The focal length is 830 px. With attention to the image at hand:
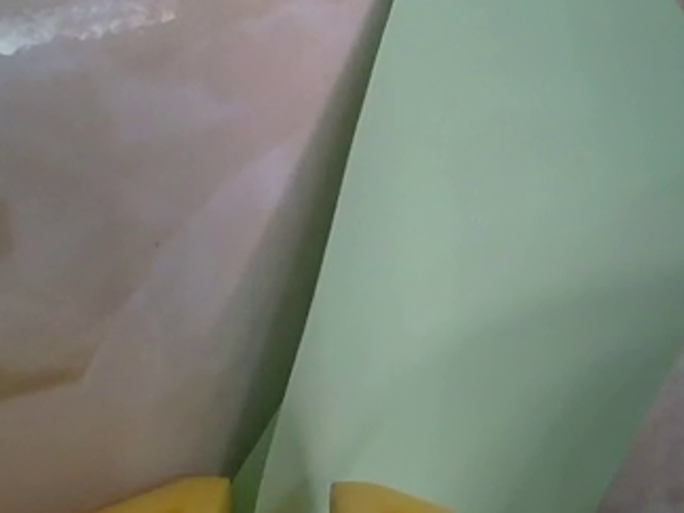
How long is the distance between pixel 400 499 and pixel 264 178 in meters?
0.04

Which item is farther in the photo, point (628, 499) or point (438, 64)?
point (628, 499)

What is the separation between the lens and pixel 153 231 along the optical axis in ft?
0.27

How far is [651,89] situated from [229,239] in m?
0.09

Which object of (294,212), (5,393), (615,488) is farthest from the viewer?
(615,488)

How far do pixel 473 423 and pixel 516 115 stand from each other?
4.6cm

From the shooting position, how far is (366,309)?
106 millimetres

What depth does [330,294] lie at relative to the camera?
0.10 metres

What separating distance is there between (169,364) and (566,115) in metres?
0.07

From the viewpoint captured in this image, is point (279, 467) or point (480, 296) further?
point (480, 296)

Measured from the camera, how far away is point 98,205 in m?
0.08

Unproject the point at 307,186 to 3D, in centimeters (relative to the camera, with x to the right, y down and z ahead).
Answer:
(-0.4, -0.8, 9.6)

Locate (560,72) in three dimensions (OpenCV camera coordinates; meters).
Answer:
(0.033, -0.028, 0.126)

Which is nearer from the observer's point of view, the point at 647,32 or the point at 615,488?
the point at 647,32

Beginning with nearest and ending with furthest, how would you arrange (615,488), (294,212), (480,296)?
1. (294,212)
2. (480,296)
3. (615,488)

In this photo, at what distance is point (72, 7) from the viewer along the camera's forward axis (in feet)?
0.23

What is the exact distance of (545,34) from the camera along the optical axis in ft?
0.40

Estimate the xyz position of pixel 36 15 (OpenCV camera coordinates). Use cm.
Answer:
(-2.6, -2.1, 6.9)

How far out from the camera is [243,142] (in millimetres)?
88

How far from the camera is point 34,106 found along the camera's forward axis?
71 mm

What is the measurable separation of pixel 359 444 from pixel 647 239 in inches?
2.99

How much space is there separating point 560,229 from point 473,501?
4.5 cm

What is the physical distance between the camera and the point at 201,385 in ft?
0.30
